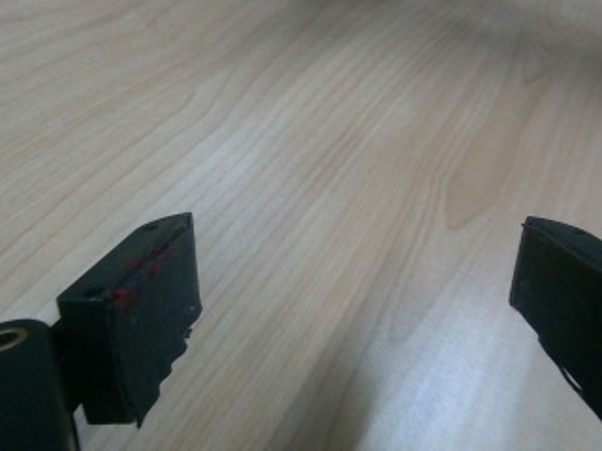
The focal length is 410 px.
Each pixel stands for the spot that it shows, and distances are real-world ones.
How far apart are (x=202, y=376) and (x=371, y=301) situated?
0.208 ft

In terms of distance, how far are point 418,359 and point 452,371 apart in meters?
0.01

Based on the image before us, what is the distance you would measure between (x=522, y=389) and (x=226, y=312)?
0.11 m

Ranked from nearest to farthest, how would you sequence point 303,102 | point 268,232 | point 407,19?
point 268,232, point 303,102, point 407,19

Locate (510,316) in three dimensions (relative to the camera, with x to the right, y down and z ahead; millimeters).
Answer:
(81, 35, 154)

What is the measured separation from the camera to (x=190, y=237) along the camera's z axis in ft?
0.30

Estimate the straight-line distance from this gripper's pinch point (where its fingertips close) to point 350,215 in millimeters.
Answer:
57

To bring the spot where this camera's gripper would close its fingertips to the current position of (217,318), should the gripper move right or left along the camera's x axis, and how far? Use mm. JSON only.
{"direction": "left", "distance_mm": 42}

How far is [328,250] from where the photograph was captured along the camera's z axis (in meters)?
0.16

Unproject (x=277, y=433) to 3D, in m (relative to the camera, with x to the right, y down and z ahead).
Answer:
(-0.007, 0.063, 0.123)

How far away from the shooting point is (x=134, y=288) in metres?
0.07

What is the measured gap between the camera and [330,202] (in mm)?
170

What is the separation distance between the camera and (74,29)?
20.1 centimetres

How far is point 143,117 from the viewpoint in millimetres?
179

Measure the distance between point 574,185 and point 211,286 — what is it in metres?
0.18

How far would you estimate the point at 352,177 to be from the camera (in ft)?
0.59

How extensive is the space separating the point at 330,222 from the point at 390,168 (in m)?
0.04

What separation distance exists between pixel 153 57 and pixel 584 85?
0.25m

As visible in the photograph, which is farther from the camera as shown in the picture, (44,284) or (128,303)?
(44,284)

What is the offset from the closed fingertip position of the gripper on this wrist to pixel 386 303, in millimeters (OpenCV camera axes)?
(17, 21, 37)

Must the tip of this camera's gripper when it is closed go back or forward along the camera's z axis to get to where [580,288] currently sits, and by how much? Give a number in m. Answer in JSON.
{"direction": "back", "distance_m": 0.038}

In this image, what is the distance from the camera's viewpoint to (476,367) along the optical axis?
0.465 ft

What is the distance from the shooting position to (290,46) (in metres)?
0.22

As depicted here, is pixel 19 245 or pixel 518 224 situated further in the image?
pixel 518 224

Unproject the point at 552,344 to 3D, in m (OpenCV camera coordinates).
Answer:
(0.053, 0.025, 0.083)

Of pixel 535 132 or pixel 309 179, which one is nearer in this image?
pixel 309 179

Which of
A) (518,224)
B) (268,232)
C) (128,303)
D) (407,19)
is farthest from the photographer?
(407,19)
